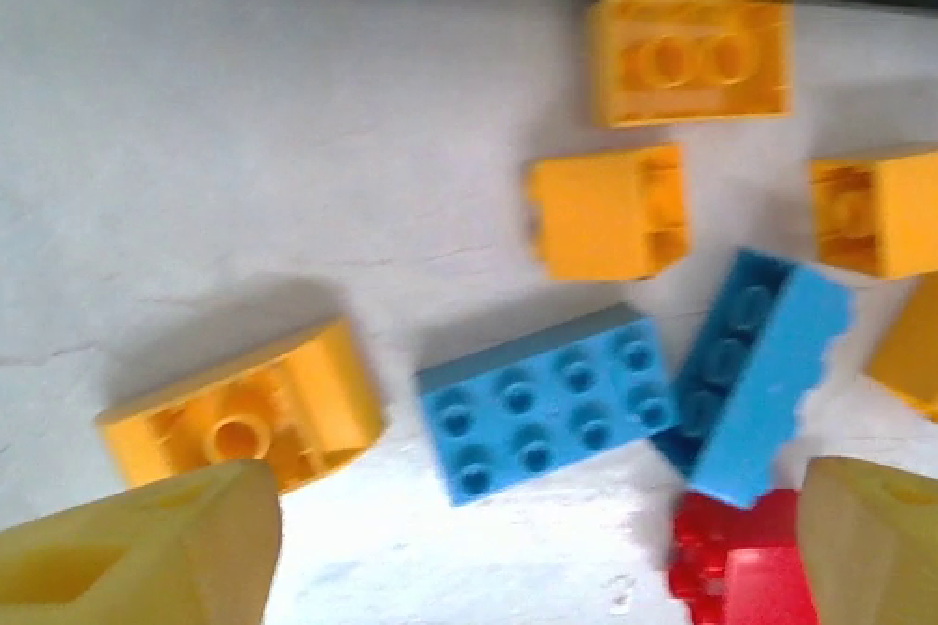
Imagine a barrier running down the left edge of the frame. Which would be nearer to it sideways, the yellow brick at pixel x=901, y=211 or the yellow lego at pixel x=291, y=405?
The yellow lego

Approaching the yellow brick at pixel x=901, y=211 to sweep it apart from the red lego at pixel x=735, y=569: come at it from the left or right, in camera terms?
Left

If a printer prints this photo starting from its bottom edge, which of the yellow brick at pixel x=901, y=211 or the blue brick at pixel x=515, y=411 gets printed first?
The blue brick

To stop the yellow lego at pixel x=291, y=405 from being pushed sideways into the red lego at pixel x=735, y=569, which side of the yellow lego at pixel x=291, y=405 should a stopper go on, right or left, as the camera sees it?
Right

